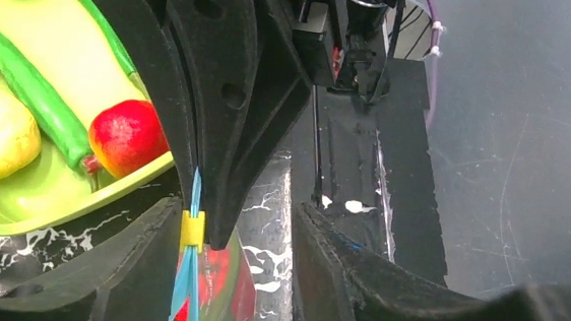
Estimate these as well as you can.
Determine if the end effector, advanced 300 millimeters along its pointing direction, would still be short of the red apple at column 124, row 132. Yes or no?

No.

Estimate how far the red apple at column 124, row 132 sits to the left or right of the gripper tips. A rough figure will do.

I'd say 0.10 meters to the left.

